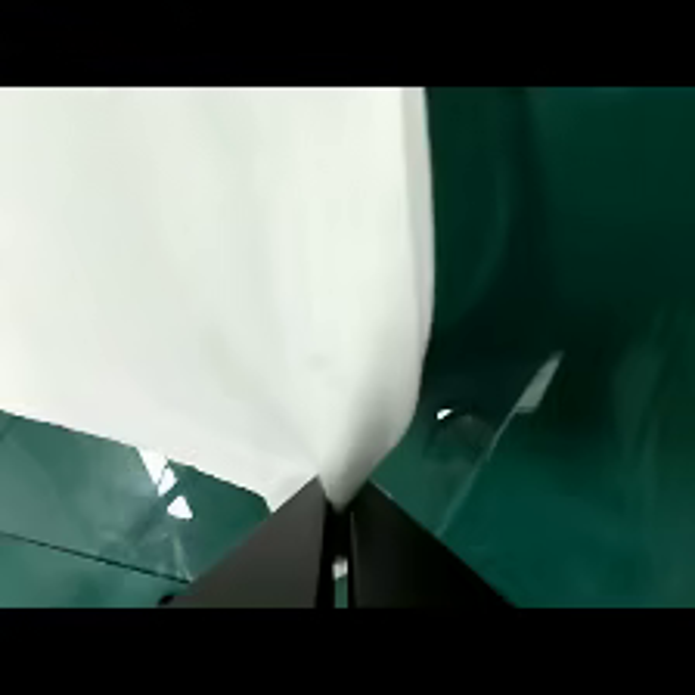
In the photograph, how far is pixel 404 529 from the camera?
128mm

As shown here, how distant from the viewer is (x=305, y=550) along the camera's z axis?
121mm

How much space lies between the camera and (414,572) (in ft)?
0.368

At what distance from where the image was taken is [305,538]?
12.6 centimetres

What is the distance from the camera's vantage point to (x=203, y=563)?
29.1 centimetres

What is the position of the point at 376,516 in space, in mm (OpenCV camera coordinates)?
(14, 25, 135)

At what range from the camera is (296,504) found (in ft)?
0.470

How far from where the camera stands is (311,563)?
118mm

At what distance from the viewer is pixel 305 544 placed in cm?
12.4

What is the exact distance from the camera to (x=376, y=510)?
0.137 meters
